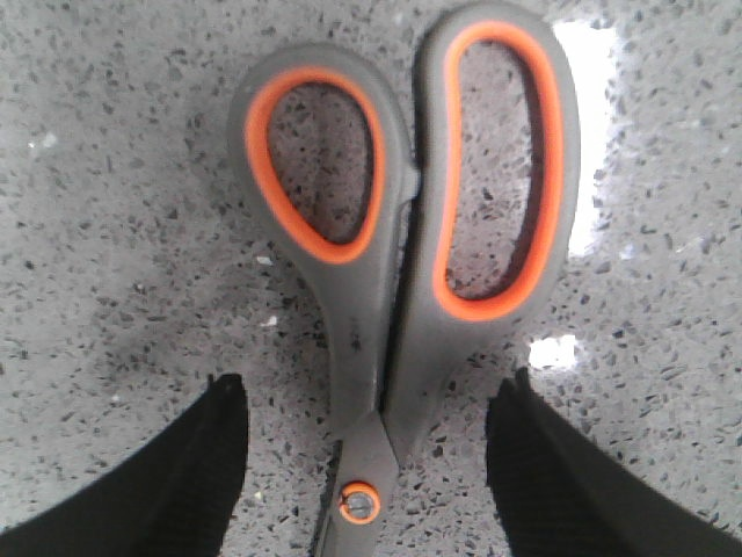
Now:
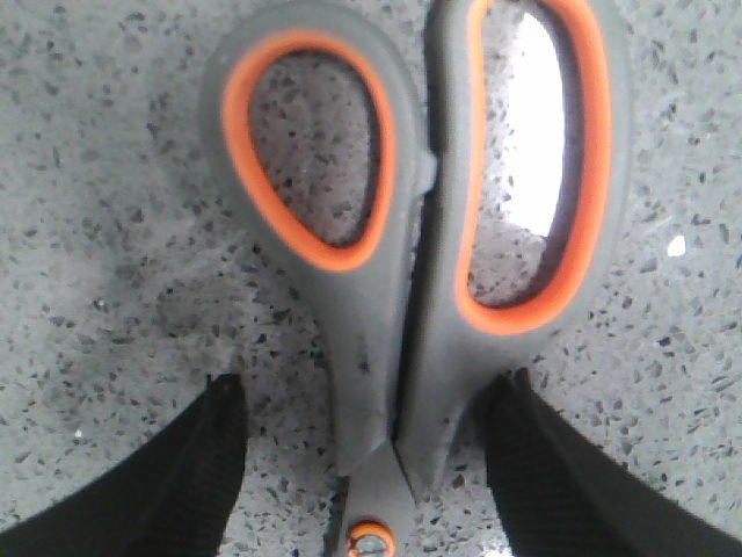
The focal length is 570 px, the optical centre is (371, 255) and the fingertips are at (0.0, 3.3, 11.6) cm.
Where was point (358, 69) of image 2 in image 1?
[356, 97]
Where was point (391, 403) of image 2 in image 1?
[379, 377]
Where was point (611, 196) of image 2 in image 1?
[563, 207]
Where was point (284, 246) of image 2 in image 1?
[292, 242]
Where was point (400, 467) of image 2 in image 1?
[386, 434]
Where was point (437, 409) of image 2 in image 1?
[417, 383]
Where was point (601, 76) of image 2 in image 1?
[555, 107]
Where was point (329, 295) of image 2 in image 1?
[329, 284]
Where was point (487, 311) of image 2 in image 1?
[462, 302]
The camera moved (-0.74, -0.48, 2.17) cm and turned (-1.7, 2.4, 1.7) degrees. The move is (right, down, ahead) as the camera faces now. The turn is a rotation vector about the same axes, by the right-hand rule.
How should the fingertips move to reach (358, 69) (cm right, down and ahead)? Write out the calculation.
In image 1: (356, 97)
Lens distortion: small
With the camera's turn undone = (356, 97) rotated by (1.7, -2.4, -1.7) degrees = (327, 79)
Disparity in x = 327 − 358 = -31 px
Pixels from centre = 327 − 371 = -44 px
Depth = (focal length × move right − pixels from centre × move ahead) / disparity = (570 × (-0.74) − (-44) × 2.17) / (-31) = (-421.8 − (-95.48)) / (-31) = -326.32 / (-31) = 10.5 cm
Right of the camera = (x − centre x) × depth / focal length = (358 − 371) × 10.5 / 570 = -0.2 cm
Down from the camera = (y − centre y) × depth / focal length = (69 − 255) × 10.5 / 570 = -3.4 cm
Offset = (right, down, depth) − fingertips = (-0.2, -3.4, 10.5) − (0.0, 3.3, 11.6) = (-0.2, -6.7, -1.1) cm
Is that point where the fingertips would close? no
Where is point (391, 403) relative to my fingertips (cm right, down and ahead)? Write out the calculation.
In image 1: (379, 377)
Lens distortion: small
With the camera's turn undone = (379, 377) rotated by (1.7, -2.4, -1.7) degrees = (358, 360)
Disparity in y = 360 − 403 = -43 px
Pixels from centre = 360 − 255 = 105 px
Depth = (focal length × move down − pixels from centre × move ahead) / disparity = (570 × (-0.48) − 105 × 2.17) / (-43) = (-273.6 − 227.85) / (-43) = -501.45 / (-43) = 11.7 cm
Right of the camera = (x − centre x) × depth / focal length = (391 − 371) × 11.7 / 570 = 0.4 cm
Down from the camera = (y − centre y) × depth / focal length = (403 − 255) × 11.7 / 570 = 3.0 cm
Offset = (right, down, depth) − fingertips = (0.4, 3.0, 11.7) − (0.0, 3.3, 11.6) = (0.4, -0.3, 0.1) cm
Is that point where the fingertips would close? yes
